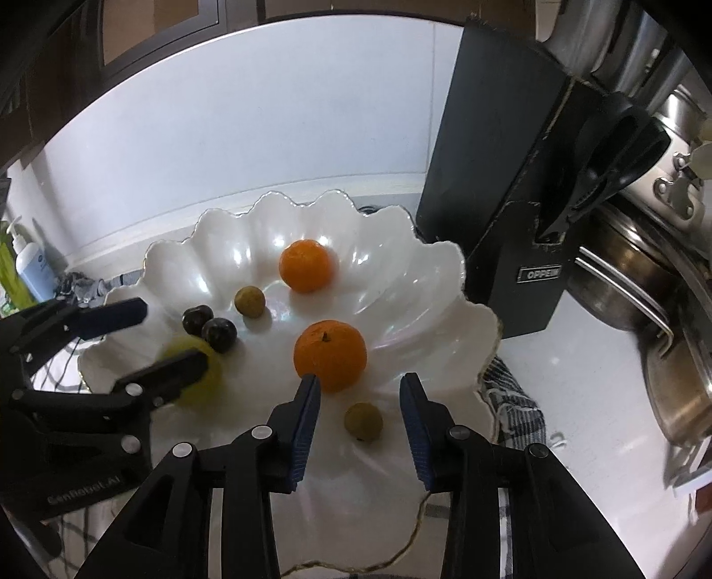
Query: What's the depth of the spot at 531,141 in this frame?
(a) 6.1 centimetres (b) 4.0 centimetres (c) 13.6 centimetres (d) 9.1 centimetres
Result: (d) 9.1 centimetres
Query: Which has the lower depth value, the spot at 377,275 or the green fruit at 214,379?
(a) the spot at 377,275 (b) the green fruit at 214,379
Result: (b) the green fruit at 214,379
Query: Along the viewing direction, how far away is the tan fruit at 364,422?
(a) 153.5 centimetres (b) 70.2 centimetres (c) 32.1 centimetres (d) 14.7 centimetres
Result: (d) 14.7 centimetres
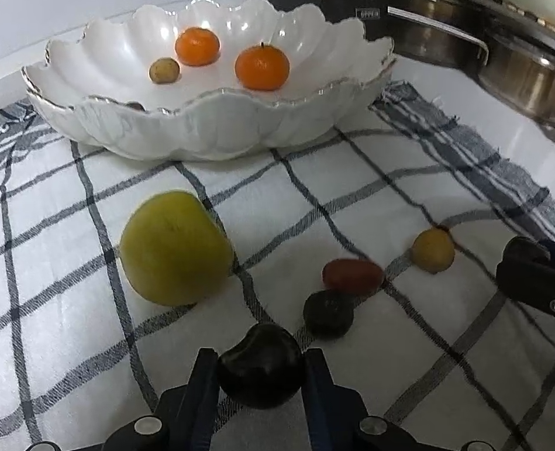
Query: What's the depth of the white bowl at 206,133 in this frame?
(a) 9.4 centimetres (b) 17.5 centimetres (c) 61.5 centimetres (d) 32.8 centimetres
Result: (b) 17.5 centimetres
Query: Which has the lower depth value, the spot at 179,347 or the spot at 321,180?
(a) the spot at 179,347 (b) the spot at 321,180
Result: (a) the spot at 179,347
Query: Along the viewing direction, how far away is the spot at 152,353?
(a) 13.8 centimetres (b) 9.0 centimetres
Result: (a) 13.8 centimetres
